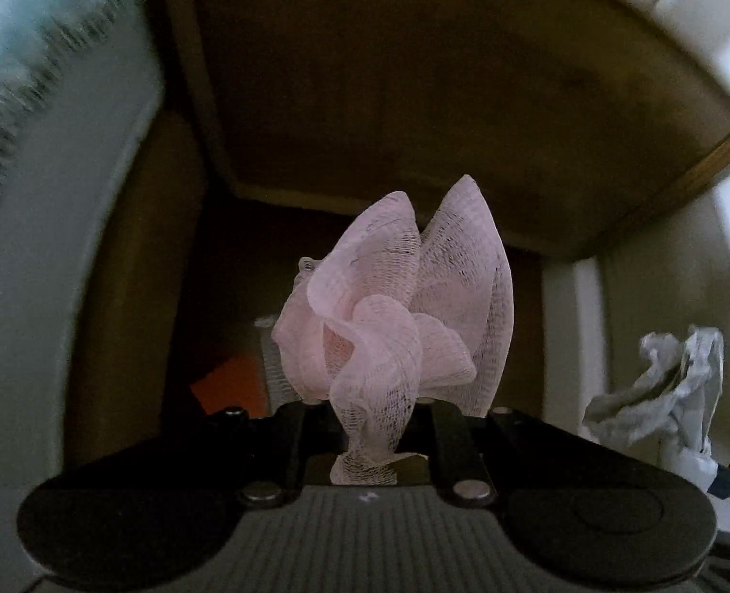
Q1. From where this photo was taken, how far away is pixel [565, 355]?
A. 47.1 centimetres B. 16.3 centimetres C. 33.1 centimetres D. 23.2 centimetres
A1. A

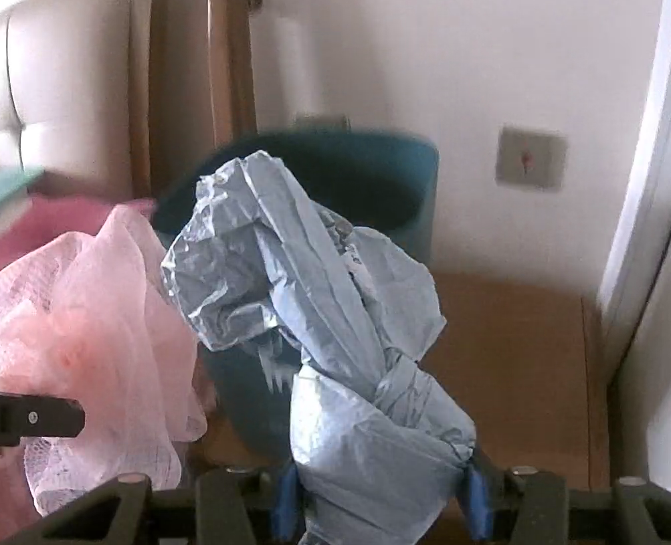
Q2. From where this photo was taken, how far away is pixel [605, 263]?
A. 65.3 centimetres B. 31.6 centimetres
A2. A

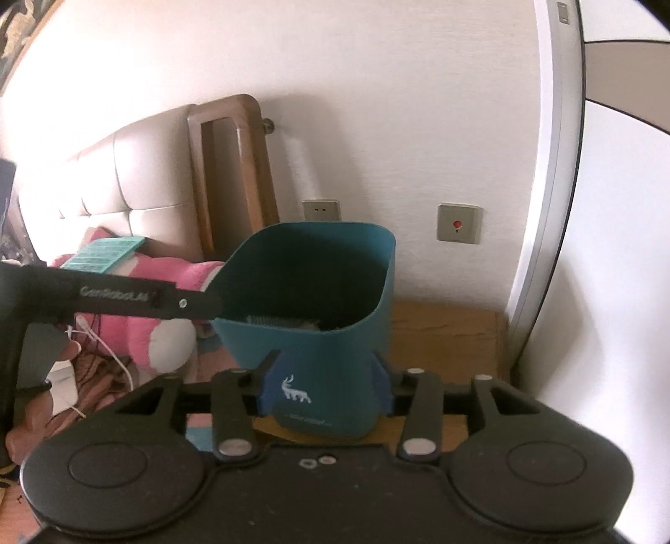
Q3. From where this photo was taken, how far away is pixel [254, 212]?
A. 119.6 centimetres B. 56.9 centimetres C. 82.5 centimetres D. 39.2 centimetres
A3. B

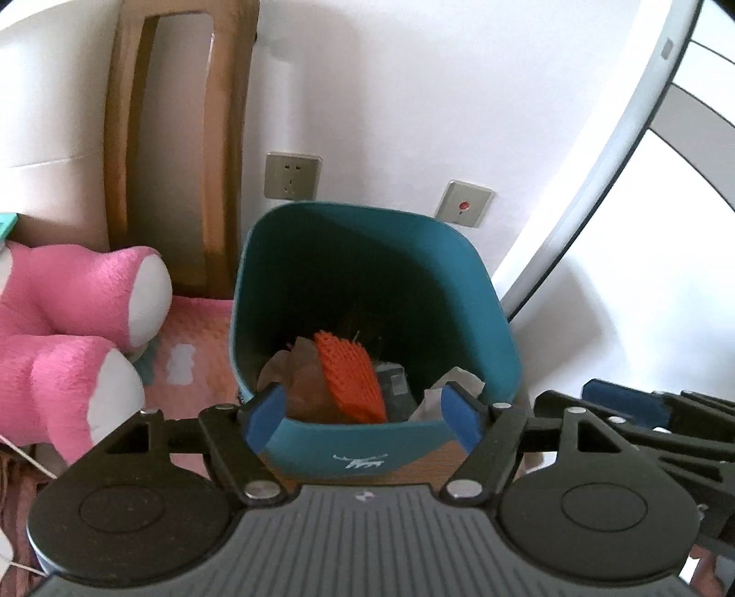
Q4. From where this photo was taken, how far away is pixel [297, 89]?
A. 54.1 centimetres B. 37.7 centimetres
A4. B

